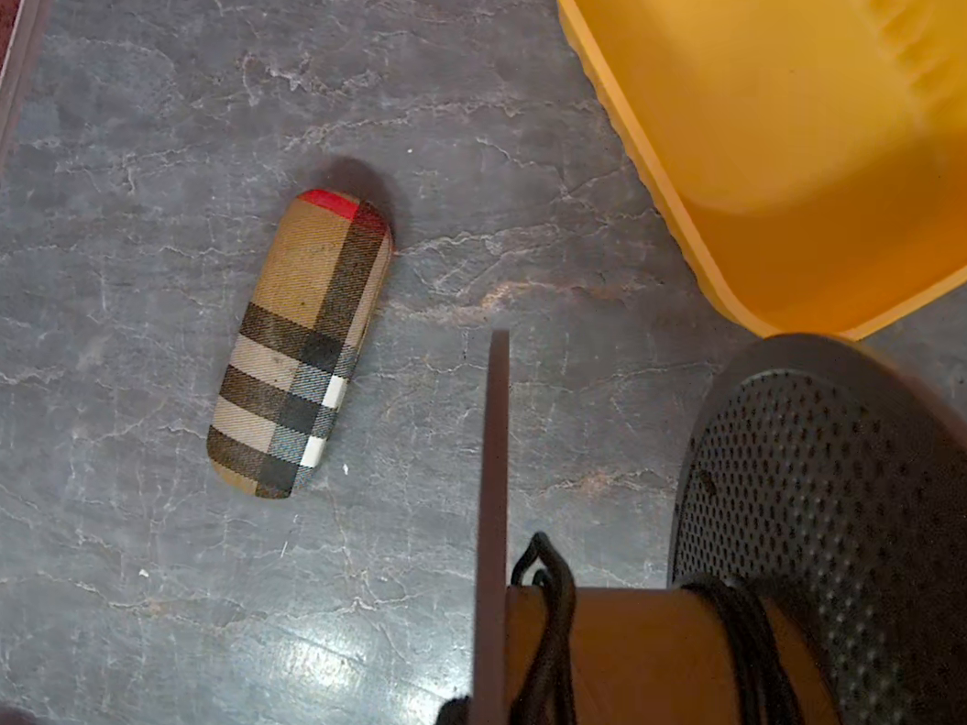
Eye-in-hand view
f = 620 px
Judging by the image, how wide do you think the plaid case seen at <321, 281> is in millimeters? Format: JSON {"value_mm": 60}
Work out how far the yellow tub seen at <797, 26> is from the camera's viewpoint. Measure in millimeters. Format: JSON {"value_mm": 329}
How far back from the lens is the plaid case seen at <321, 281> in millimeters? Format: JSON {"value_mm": 323}
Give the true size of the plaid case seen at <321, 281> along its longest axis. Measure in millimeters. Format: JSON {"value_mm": 155}
